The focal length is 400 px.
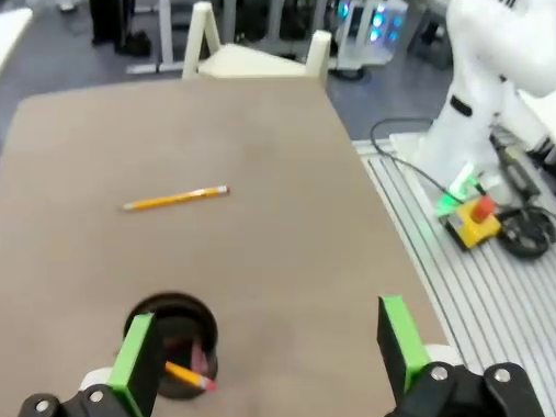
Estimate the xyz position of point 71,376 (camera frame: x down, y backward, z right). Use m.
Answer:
(0.187, -0.371, -0.226)

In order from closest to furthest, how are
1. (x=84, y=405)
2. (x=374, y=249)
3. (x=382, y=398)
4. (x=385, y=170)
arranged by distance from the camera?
(x=84, y=405) → (x=382, y=398) → (x=374, y=249) → (x=385, y=170)

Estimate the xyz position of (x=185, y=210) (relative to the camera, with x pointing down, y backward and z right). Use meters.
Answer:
(0.002, -0.536, -0.126)

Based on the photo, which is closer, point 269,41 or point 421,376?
point 421,376

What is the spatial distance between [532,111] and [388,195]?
22.60 inches

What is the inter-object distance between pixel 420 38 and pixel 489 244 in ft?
8.86

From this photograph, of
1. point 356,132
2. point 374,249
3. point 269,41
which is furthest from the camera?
point 269,41

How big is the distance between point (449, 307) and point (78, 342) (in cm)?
58.1

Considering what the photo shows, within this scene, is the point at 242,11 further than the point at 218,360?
Yes

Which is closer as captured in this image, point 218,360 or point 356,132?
point 218,360

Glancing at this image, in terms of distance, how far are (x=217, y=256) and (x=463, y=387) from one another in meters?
0.42

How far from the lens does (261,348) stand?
42.9 centimetres

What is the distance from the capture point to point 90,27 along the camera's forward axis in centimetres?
268.5

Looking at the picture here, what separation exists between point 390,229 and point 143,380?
1.599 ft

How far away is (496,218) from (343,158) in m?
0.34

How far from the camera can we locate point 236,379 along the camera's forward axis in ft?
1.32

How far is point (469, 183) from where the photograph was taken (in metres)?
0.78

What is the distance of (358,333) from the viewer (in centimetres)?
45.5

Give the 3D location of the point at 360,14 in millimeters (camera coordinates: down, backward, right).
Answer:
(-1302, -2434, 562)

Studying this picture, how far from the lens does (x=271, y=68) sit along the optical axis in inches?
46.88

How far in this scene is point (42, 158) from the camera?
1.831 ft

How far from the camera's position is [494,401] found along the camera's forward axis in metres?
0.09

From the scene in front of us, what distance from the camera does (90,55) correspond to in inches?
95.55
